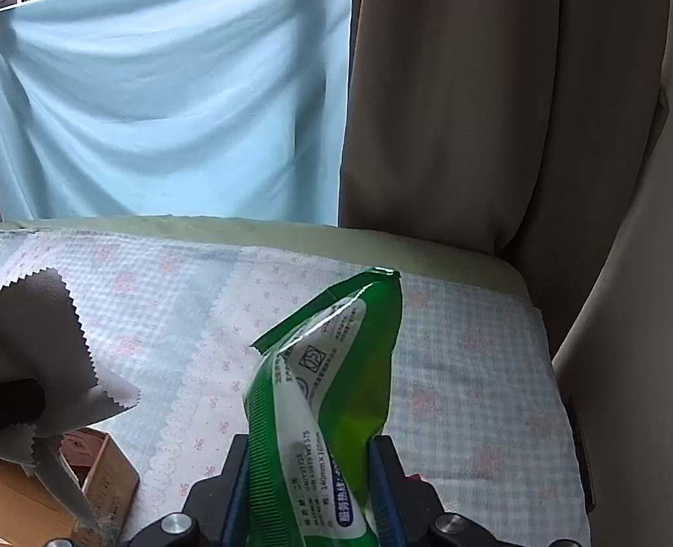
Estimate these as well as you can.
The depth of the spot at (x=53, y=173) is one hundred three centimetres.
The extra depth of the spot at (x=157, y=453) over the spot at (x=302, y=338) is twenty-nine centimetres.
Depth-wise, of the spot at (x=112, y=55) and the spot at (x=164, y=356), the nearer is the spot at (x=164, y=356).
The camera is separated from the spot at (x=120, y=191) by one hundred six centimetres.
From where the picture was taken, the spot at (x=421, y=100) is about sixty-four centimetres away.
